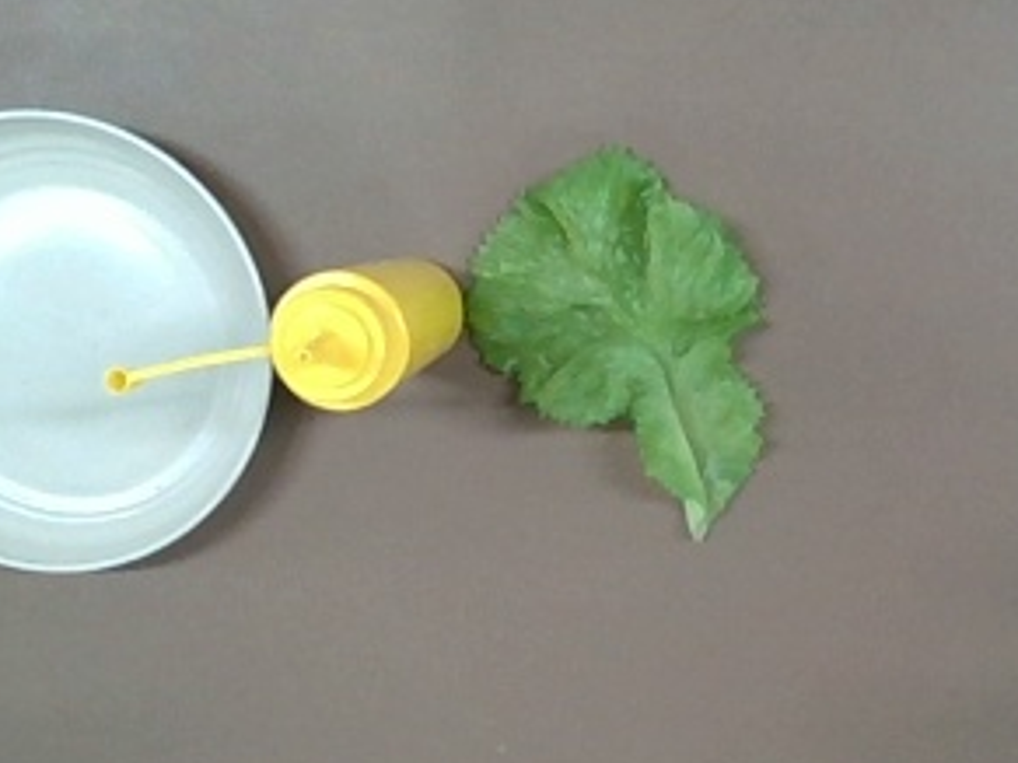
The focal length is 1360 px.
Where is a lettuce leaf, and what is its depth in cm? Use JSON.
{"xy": [613, 295], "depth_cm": 58.3}
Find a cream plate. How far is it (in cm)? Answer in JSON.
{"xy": [22, 253], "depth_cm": 59.0}
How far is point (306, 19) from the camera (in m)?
0.580
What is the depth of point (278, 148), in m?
0.588
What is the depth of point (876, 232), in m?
0.592
